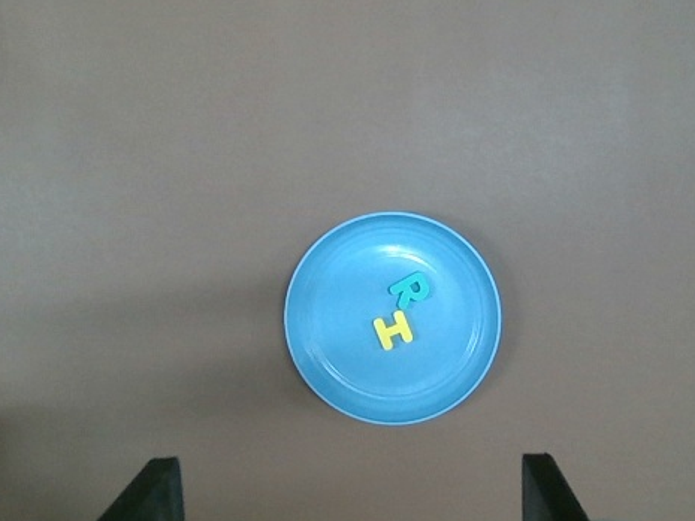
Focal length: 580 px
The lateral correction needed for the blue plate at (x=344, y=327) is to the left.
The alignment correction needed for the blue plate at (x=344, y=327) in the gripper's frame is 30 millimetres left and 54 millimetres down.
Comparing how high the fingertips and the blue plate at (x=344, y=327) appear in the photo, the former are lower.
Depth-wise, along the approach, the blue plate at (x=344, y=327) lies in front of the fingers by 378 millimetres.
